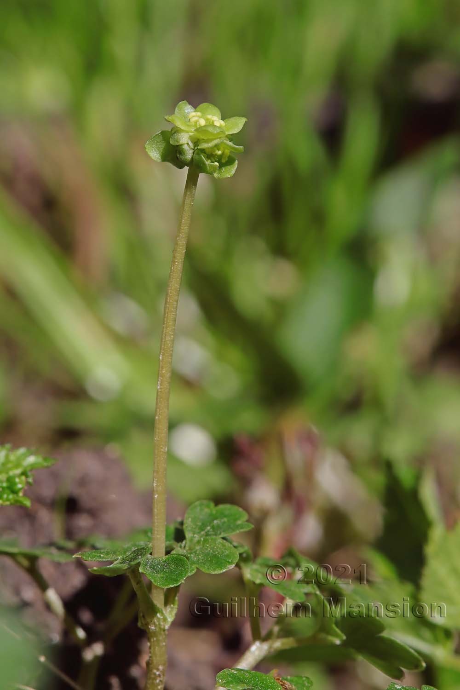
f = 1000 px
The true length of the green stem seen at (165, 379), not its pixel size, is 3.6 cm.
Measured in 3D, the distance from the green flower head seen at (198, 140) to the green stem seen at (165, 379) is 2.0 cm.
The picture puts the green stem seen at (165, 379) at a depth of 8.5 cm.
